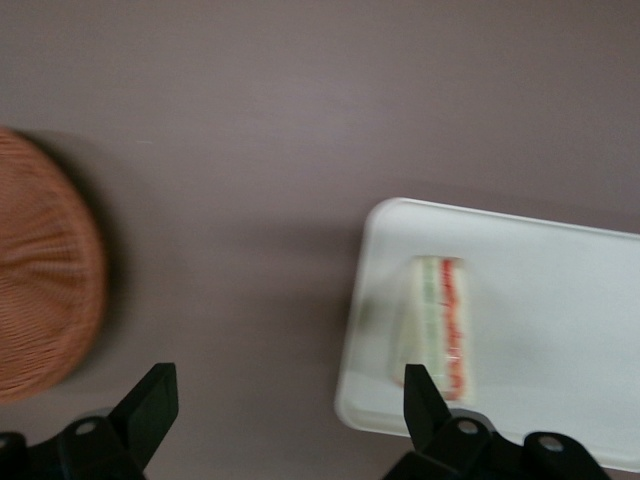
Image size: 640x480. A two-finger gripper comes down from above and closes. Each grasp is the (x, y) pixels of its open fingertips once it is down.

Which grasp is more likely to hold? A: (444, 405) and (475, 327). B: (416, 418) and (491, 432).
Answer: A

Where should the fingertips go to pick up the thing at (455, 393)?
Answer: [[397, 353], [483, 349]]

